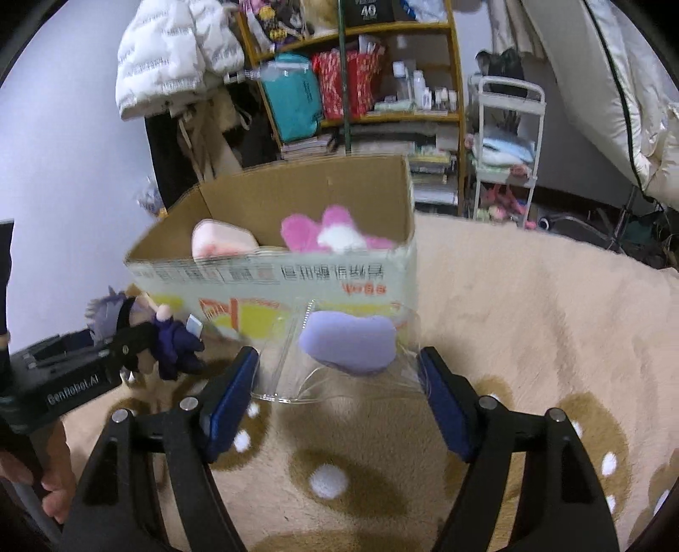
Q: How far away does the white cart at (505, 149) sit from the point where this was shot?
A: Approx. 57.0 centimeters.
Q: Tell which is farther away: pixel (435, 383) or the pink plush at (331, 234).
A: The pink plush at (331, 234).
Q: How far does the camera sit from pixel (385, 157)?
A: Approx. 22.1 centimeters.
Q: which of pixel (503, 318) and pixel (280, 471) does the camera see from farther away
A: Pixel (503, 318).
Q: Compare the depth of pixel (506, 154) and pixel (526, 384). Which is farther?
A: Pixel (506, 154).
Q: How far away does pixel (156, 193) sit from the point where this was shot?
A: Approx. 87.5 centimeters.
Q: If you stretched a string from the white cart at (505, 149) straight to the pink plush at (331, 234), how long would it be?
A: Approx. 69.9 centimeters.
